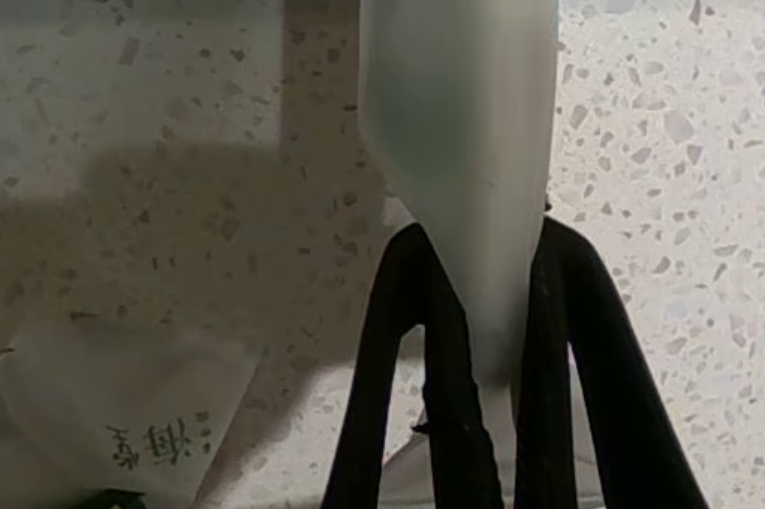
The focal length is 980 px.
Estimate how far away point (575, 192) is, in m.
0.214
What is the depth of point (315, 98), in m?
0.200
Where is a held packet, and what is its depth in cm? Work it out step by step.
Position in the image: (460, 12)
Edge pixels: (358, 92), (556, 92)
Span in pixels = 556 - 358 = 198 px
Real span ~ 2.4 cm
Distance from the camera = focal length * real span / span in pixels = 980 * 2.4 / 198 = 11.9 cm
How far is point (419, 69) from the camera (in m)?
0.113
